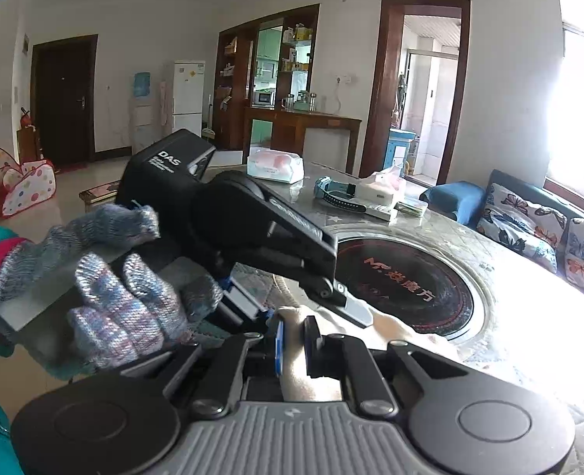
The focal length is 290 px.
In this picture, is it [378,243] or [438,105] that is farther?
[438,105]

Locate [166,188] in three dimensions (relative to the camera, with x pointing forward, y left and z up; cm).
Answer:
(16.3, 7.6, 3.0)

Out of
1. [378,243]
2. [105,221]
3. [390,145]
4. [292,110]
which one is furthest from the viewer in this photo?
[390,145]

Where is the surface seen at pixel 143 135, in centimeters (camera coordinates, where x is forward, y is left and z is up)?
(399.7, 239.2, 167.6)

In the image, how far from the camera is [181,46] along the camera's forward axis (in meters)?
3.754

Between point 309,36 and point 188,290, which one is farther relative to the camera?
point 309,36

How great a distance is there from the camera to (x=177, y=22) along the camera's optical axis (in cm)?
350.1

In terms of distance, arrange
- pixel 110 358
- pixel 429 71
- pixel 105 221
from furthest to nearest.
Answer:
pixel 429 71, pixel 105 221, pixel 110 358

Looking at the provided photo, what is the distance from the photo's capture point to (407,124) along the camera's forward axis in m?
4.120

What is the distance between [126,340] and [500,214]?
1.962 m

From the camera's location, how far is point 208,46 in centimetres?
402.7

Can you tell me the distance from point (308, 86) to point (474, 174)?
6.651 feet

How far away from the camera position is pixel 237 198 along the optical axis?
159 millimetres

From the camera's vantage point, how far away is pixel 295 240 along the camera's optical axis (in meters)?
0.173

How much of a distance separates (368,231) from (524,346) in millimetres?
326

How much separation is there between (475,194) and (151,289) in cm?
186.6

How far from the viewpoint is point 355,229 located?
20.01 inches

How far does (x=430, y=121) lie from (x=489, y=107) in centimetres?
274.8

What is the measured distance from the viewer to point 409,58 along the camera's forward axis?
3490 mm

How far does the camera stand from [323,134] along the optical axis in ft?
9.165

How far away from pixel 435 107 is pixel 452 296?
15.590ft

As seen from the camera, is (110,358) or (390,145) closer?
(110,358)

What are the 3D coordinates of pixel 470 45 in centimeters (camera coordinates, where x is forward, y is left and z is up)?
(154.5, -137.9, 152.5)
